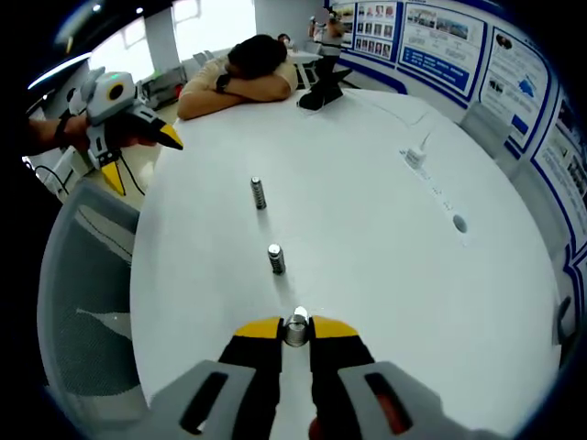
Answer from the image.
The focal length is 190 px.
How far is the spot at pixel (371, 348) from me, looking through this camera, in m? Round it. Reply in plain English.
The spot at pixel (371, 348) has a depth from the camera of 0.18 metres.
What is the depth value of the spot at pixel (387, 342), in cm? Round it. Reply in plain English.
The spot at pixel (387, 342) is at a depth of 18 centimetres.
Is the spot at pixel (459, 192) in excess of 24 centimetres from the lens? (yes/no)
Yes.
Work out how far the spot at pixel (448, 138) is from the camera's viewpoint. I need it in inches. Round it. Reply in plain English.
The range from the camera to the spot at pixel (448, 138) is 19 inches.
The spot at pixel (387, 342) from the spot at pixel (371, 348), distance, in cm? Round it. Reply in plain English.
A straight line from the spot at pixel (387, 342) to the spot at pixel (371, 348) would be 2 centimetres long.
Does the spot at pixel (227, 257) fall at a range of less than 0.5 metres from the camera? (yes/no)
Yes.
